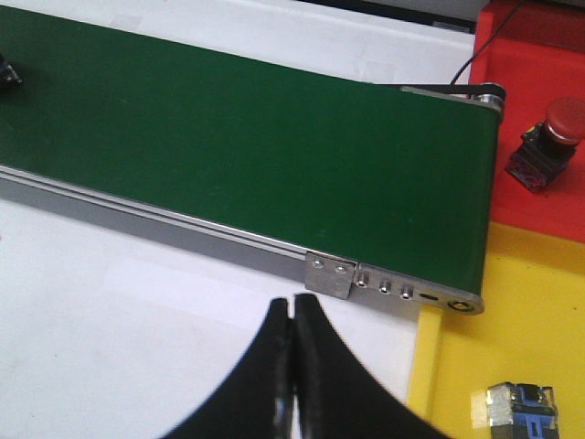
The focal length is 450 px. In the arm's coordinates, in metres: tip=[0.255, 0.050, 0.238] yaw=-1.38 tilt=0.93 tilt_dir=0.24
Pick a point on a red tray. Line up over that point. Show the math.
Red tray: pixel (535, 58)
Going straight down, the gripper lands at: (322, 435)
Gap right in the picture: about 0.232 m
Gap up in the picture: about 0.326 m
Picture right, in the arm's axes = (cos(yaw), sin(yaw)) = (cos(-1.38), sin(-1.38)) = (0.190, -0.982)
Picture up, in the arm's axes = (-sin(yaw), cos(yaw)) = (0.982, 0.190)
Move = gap right * picture right + gap up * picture up = 0.232 * (0.190, -0.982) + 0.326 * (0.982, 0.190) = (0.364, -0.166) m
Goal = tip + move = (0.255, 0.050) + (0.364, -0.166) = (0.619, -0.116) m
Length of the move = sqrt(0.364^2 + (-0.166)^2) = 0.400 m
Lined up to begin with (within 0.02 m)? 0.400 >= 0.02, so no
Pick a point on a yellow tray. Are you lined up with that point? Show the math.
Yellow tray: pixel (526, 338)
Going straight down, the gripper lands at: (322, 435)
Gap right in the picture: about 0.151 m
Gap up in the picture: about 0.057 m
Picture right, in the arm's axes = (cos(yaw), sin(yaw)) = (cos(-1.38), sin(-1.38)) = (0.190, -0.982)
Picture up, in the arm's axes = (-sin(yaw), cos(yaw)) = (0.982, 0.190)
Move = gap right * picture right + gap up * picture up = 0.151 * (0.190, -0.982) + 0.057 * (0.982, 0.190) = (0.085, -0.137) m
Goal = tip + move = (0.255, 0.050) + (0.085, -0.137) = (0.340, -0.087) m
Length of the move = sqrt(0.085^2 + (-0.137)^2) = 0.161 m
Lined up (within 0.02 m)? 0.161 >= 0.02, so no
